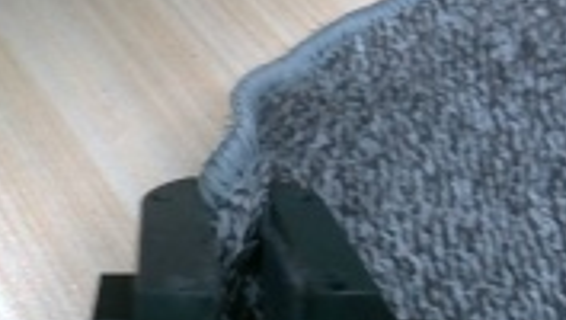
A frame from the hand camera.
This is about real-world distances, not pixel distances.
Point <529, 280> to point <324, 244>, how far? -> The segment joining point <529, 280> and point <324, 244> has a length of 1.2 inches.
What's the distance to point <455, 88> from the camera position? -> The depth of point <455, 88> is 4.4 inches.
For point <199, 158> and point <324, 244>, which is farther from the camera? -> Between point <324, 244> and point <199, 158>, the one that lies farther from the camera is point <199, 158>.
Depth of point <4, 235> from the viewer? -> The range from the camera to point <4, 235> is 4.4 inches.
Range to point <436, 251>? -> From the lens, point <436, 251> is about 3.8 inches away.
